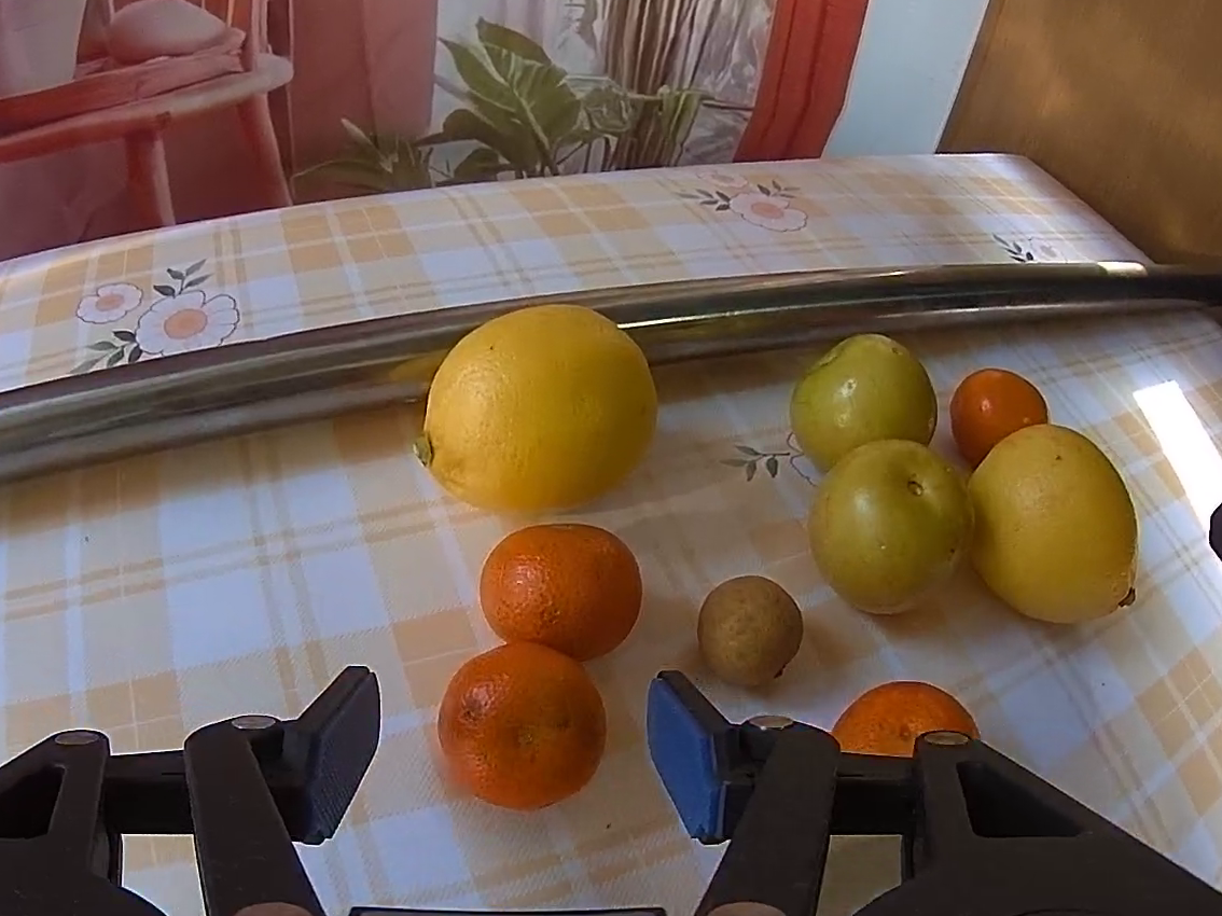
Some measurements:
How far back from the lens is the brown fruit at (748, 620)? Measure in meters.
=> The distance between the lens and the brown fruit at (748, 620) is 0.186 m.
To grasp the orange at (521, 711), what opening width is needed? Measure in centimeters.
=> Measured across, the orange at (521, 711) comes to 3.5 cm.
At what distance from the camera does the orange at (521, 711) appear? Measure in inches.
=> Along the camera's viewing axis, the orange at (521, 711) is 6.2 in out.
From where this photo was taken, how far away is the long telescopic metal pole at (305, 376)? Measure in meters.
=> The distance between the lens and the long telescopic metal pole at (305, 376) is 0.226 m.
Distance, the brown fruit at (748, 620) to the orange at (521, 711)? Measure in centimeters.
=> The brown fruit at (748, 620) and the orange at (521, 711) sit about 6.3 cm from each other.
